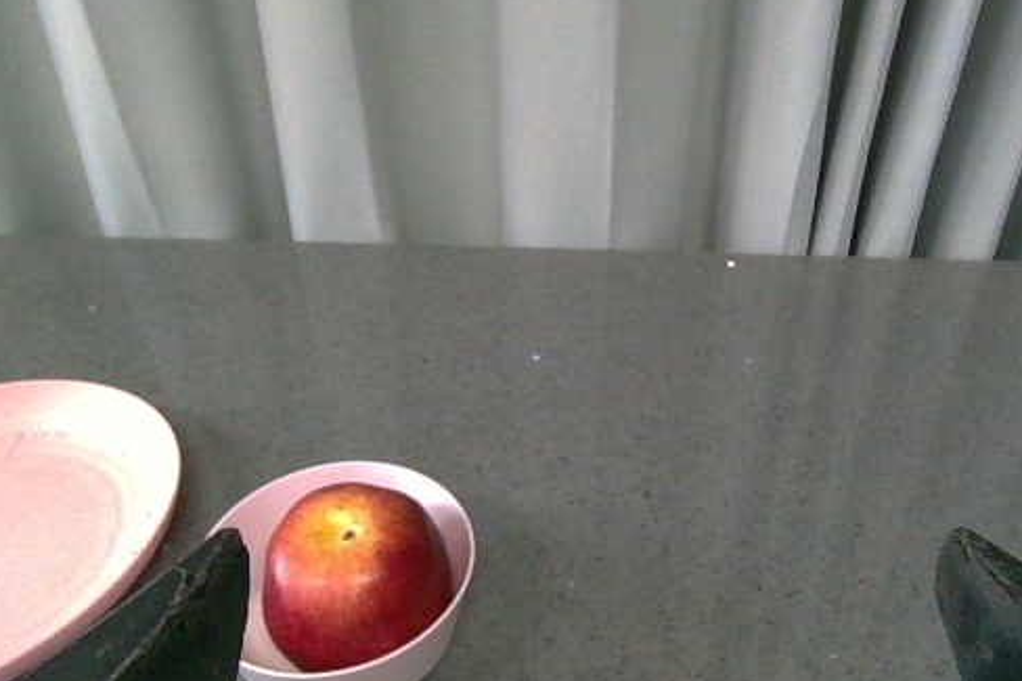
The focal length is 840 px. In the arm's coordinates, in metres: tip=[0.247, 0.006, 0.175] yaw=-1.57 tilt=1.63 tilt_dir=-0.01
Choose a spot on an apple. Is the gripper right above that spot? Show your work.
Apple: at (352, 573)
Spot straight below the gripper: below the picture
Offset right in the picture ≈ -0.081 m
Offset up in the picture ≈ 0.184 m
Picture right, in the arm's axes = (cos(yaw), sin(yaw)) = (cos(-1.57), sin(-1.57)) = (0.001, -1.000)
Picture up, in the arm's axes = (-sin(yaw), cos(yaw)) = (1.000, 0.001)
Move = offset right · picture right + offset up · picture up = -0.081 · (0.001, -1.000) + 0.184 · (1.000, 0.001) = (0.184, 0.081) m
Goal = tip + move = (0.247, 0.006) + (0.184, 0.081) = (0.431, 0.087) m
Length of the move = √(0.184² + 0.081²) = 0.201 m
Lined up (within 0.02 m)? 0.201 ≥ 0.02, so no
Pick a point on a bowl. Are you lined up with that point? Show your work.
Bowl: at (392, 658)
Spot straight below the gripper: below the picture
Offset right in the picture ≈ -0.066 m
Offset up in the picture ≈ 0.166 m
Picture right, in the arm's axes = (cos(yaw), sin(yaw)) = (cos(-1.57), sin(-1.57)) = (0.001, -1.000)
Picture up, in the arm's axes = (-sin(yaw), cos(yaw)) = (1.000, 0.001)
Move = offset right · picture right + offset up · picture up = -0.066 · (0.001, -1.000) + 0.166 · (1.000, 0.001) = (0.166, 0.066) m
Goal = tip + move = (0.247, 0.006) + (0.166, 0.066) = (0.413, 0.072) m
Length of the move = √(0.166² + 0.066²) = 0.179 m
Lined up (within 0.02 m)? 0.179 ≥ 0.02, so no
